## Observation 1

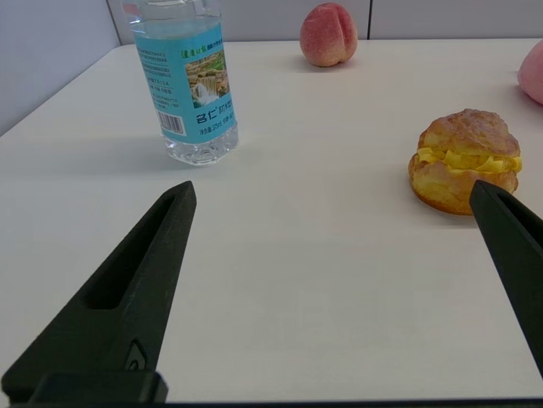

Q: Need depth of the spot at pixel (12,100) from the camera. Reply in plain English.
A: The spot at pixel (12,100) has a depth from the camera of 42.2 cm.
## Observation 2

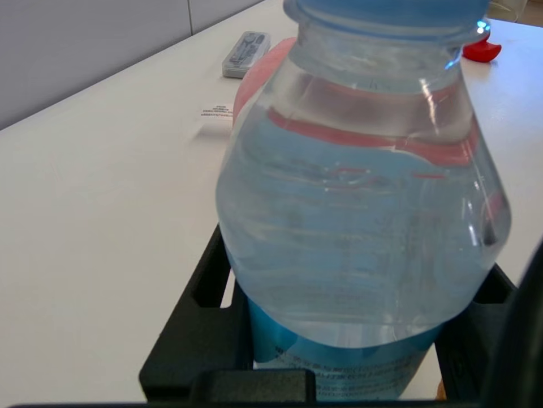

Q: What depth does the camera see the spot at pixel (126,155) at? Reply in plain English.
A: The spot at pixel (126,155) is at a depth of 29.6 cm.
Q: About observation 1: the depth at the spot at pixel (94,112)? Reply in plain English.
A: The spot at pixel (94,112) appears at a camera distance of 43.0 cm.
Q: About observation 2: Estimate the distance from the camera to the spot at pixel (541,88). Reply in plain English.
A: The z-distance from the camera to the spot at pixel (541,88) is 41.8 cm.
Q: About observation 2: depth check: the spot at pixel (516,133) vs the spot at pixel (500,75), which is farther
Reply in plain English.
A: Of the pair the spot at pixel (516,133) and the spot at pixel (500,75), the one farther out is the spot at pixel (500,75).
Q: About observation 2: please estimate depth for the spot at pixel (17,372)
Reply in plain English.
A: The z-distance from the camera to the spot at pixel (17,372) is 17.1 cm.
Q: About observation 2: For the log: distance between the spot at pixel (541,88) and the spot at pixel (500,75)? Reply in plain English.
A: The direct distance between the spot at pixel (541,88) and the spot at pixel (500,75) works out to 5.2 cm.
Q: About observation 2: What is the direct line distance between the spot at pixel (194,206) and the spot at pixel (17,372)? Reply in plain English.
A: A string stretched from the spot at pixel (194,206) to the spot at pixel (17,372) would measure 12.5 cm.
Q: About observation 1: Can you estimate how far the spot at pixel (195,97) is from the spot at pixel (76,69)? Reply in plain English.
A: The Euclidean distance from the spot at pixel (76,69) to the spot at pixel (195,97) measures 32.7 cm.
